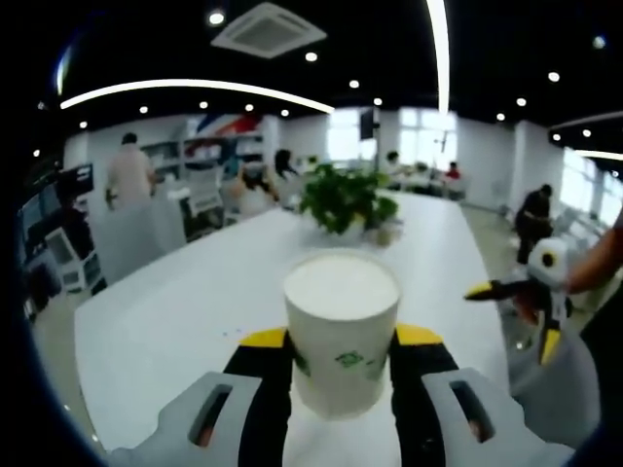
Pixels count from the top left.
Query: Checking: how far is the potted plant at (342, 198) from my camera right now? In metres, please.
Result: 0.669
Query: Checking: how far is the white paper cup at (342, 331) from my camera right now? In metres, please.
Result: 0.069
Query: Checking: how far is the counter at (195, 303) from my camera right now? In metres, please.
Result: 0.463
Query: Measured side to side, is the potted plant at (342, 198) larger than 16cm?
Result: yes
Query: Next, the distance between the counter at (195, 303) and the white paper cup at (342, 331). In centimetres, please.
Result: 56.8
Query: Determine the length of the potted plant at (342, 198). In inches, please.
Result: 14.8
